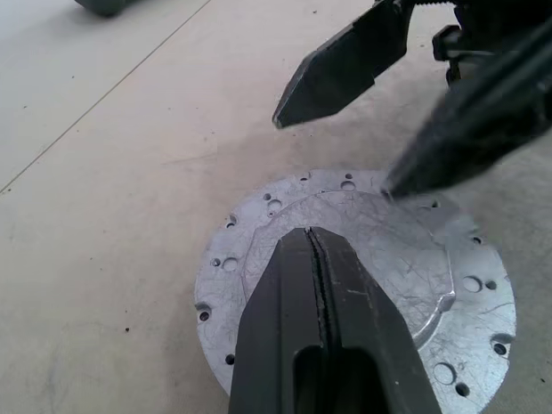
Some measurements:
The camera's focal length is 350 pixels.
| point [358, 302] depth (inches) | 2.6 |
| estimated depth of point [353, 259] (inches) | 3.4 |
| less depth (point [218, 42] vs point [501, 278]) | point [501, 278] |
